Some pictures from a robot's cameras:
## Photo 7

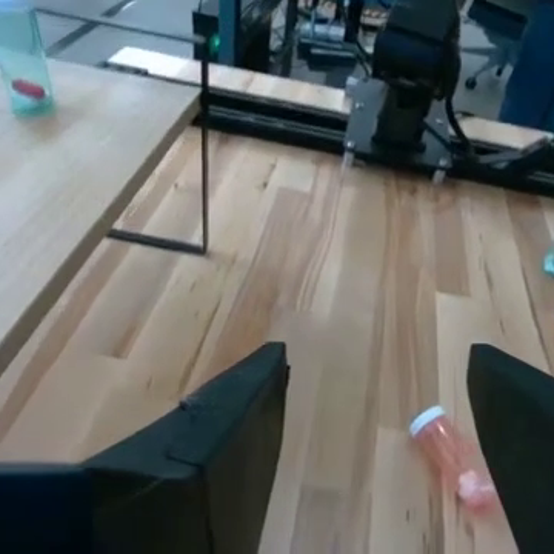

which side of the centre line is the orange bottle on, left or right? right
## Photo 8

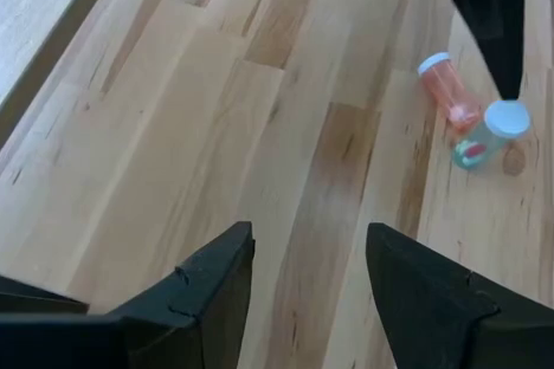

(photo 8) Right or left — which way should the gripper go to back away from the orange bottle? left
